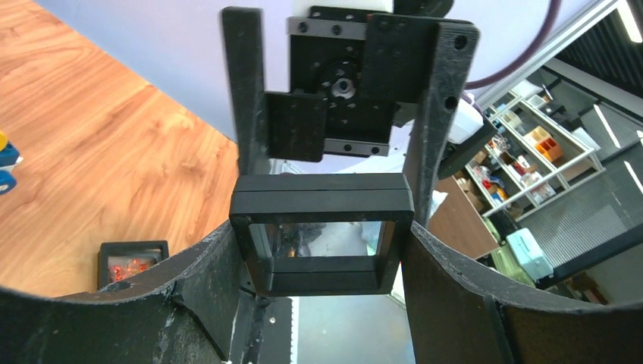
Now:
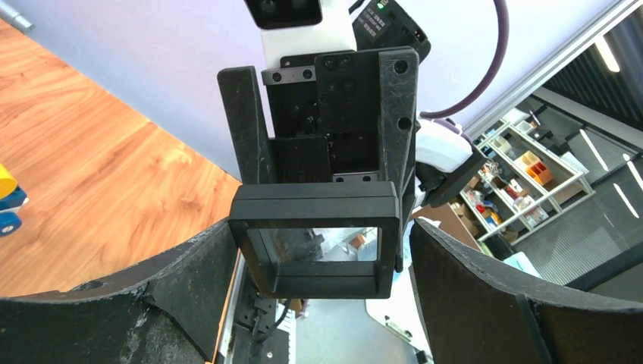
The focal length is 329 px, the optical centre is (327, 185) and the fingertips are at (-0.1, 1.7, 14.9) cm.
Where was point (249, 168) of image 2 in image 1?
[244, 121]
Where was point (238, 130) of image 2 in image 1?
[236, 78]
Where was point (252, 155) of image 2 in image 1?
[248, 107]
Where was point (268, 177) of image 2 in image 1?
[261, 133]
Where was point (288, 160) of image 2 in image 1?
[282, 117]
